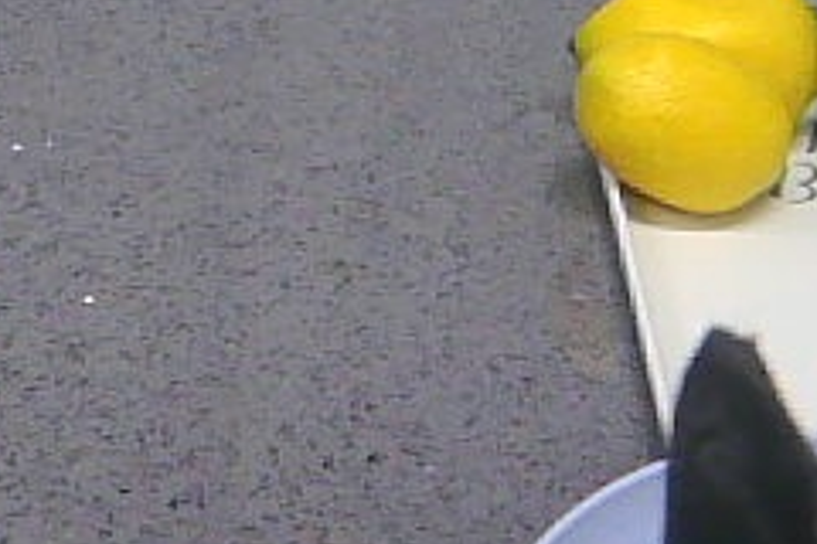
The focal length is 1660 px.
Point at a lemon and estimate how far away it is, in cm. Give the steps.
Position in the image: (682, 120)
Edges: (576, 79), (785, 162)
Size in the image = √((785 - 576)² + (162 - 79)²) = 225 px
Real size ≈ 7.4 cm
Depth = focal length · real size / size in the image = 1660 · 7.4 / 225 = 54.6 cm
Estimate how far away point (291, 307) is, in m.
0.520
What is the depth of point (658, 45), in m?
0.559
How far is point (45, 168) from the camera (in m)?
0.592
